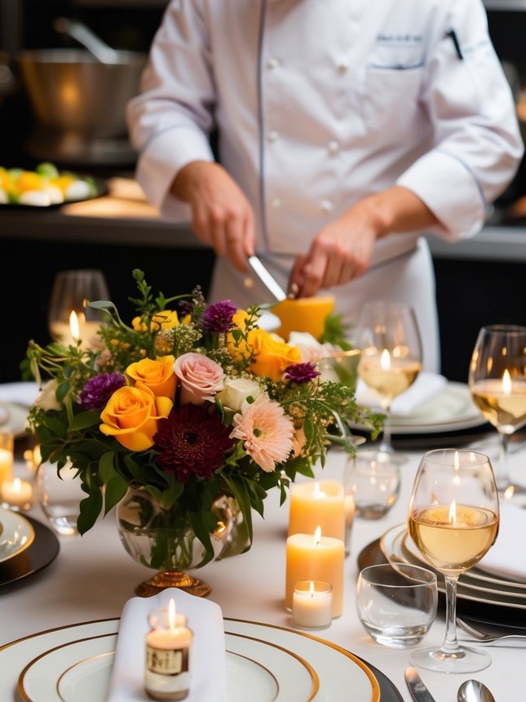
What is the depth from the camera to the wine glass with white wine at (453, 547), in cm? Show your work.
Opposite edges: (453, 450), (453, 674)
True span parallel to the image plane ≈ 18.5 cm
Apparent span = 674 − 450 = 224 px
Focal length ≈ 1260 px
Depth = focal length × true span / apparent span = 1260 × 18.5 / 224 = 104.1 cm
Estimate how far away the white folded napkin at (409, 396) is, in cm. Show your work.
Opposite edges: (356, 393), (447, 382)
True span parallel to the image plane ≈ 12.8 cm
Apparent span = √((447 − 356)² + (393 − 382)²) = 92 px
Depth = focal length × true span / apparent span = 1260 × 12.8 / 92 = 175.3 cm
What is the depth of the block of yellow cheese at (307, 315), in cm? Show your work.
Opposite edges: (271, 309), (334, 309)
True span parallel to the image plane ≈ 8.0 cm
Apparent span = 334 − 271 = 63 px
Depth = focal length × true span / apparent span = 1260 × 8.0 / 63 = 160.0 cm
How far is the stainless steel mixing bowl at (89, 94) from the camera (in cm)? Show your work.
Opposite edges: (19, 66), (144, 66)
True span parallel to the image plane ≈ 33.9 cm
Apparent span = 144 − 19 = 125 px
Depth = focal length × true span / apparent span = 1260 × 33.9 / 125 = 341.7 cm
